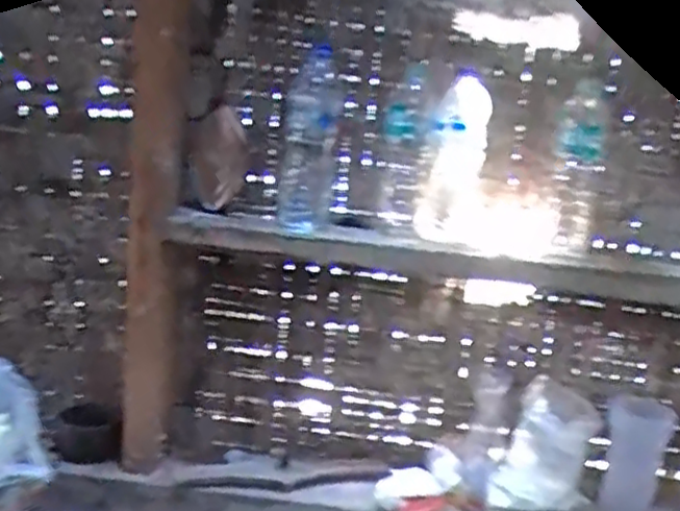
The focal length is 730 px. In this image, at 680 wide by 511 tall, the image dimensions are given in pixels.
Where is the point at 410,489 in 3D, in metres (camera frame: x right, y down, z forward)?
(0.098, 0.325, 1.010)

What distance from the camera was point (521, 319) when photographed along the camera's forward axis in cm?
104.8

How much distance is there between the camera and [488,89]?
0.98 meters

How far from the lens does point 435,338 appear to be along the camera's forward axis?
106.8 centimetres

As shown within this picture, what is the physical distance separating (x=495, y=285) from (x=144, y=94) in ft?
1.81

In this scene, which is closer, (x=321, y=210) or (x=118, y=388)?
(x=321, y=210)

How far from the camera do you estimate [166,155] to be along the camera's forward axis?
92.1 cm

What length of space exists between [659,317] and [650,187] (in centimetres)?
18.4

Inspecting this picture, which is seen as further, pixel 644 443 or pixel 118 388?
pixel 118 388

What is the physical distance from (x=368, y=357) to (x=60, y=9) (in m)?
0.63

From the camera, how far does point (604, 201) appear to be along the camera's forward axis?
1001 mm

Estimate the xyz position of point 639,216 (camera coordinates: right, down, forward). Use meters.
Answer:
(0.420, -0.055, 1.018)

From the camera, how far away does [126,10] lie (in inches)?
39.99

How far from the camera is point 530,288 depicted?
102.9 cm

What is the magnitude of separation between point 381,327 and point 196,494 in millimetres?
352

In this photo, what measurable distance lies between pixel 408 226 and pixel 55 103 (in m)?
0.52

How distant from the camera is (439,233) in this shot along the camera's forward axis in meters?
1.02

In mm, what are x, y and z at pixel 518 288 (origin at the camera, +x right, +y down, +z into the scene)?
(253, 47, 1033)

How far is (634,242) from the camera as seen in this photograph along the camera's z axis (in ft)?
3.35

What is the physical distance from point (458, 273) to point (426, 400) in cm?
20.0
